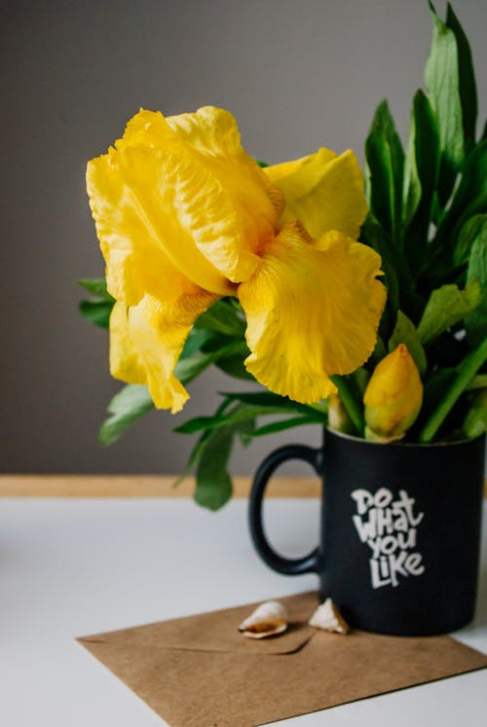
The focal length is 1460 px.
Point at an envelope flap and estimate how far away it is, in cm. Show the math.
Location: (218, 631)
Opposite edges: (80, 640), (310, 627)
Size in the image = √((310 - 80)² + (640 - 627)²) = 230 px
Real size ≈ 11.8 cm
Depth = focal length · real size / size in the image = 1460 · 11.8 / 230 = 74.9 cm
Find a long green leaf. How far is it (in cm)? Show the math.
Location: (421, 178)
Opposite edges: (415, 268), (423, 92)
Size in the image = √((423 - 415)² + (268 - 92)²) = 176 px
Real size ≈ 9.1 cm
Depth = focal length · real size / size in the image = 1460 · 9.1 / 176 = 75.5 cm
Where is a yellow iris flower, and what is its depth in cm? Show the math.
Location: (233, 249)
Opposite edges: (90, 164), (373, 343)
Size in the image = √((373 - 90)² + (343 - 164)²) = 335 px
Real size ≈ 15.2 cm
Depth = focal length · real size / size in the image = 1460 · 15.2 / 335 = 66.2 cm
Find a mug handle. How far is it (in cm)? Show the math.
Location: (257, 510)
Opposite edges: (280, 572), (281, 447)
Size in the image = √((281 - 280)² + (572 - 447)²) = 125 px
Real size ≈ 6.9 cm
Depth = focal length · real size / size in the image = 1460 · 6.9 / 125 = 80.6 cm
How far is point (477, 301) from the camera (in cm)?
70.4
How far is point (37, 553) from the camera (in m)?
0.86
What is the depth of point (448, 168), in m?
0.76
